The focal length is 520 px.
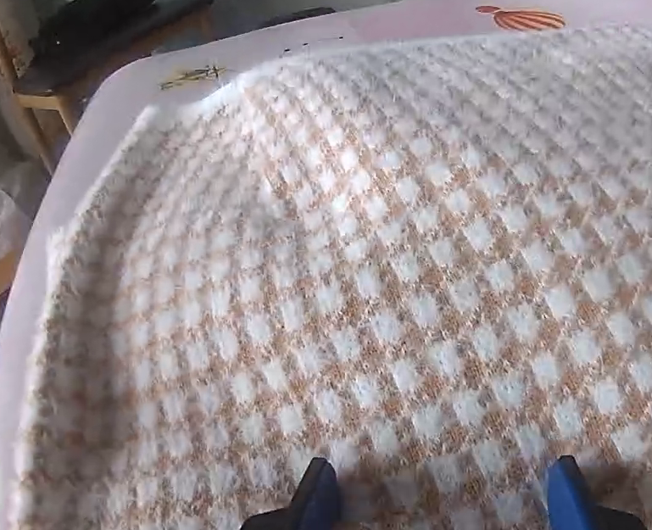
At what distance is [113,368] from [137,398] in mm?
18

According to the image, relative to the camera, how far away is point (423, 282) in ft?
0.456

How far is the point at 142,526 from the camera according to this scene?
0.119 meters

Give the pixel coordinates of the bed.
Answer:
(42,276)

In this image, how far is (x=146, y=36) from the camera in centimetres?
89.0

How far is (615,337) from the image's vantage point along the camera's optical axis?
114 millimetres

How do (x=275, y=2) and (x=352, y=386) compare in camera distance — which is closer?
(x=352, y=386)

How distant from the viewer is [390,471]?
11.7 centimetres

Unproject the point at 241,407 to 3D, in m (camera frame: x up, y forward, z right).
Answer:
(-0.038, 0.137, -0.024)

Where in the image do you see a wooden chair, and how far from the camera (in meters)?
(52, 81), 0.826 meters

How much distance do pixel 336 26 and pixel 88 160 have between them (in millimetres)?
244

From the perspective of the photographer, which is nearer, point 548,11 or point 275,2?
point 548,11

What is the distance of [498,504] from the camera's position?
4.17 inches

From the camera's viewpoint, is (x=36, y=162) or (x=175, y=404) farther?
(x=36, y=162)

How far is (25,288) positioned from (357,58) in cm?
21.3

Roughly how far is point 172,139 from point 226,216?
0.081 meters

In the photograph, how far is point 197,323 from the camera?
159 mm

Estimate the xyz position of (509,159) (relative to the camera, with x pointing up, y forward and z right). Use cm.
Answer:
(3.4, 15.3, 5.5)

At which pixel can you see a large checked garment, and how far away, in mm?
[483, 276], 134 mm

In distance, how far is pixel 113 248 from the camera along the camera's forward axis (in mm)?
200
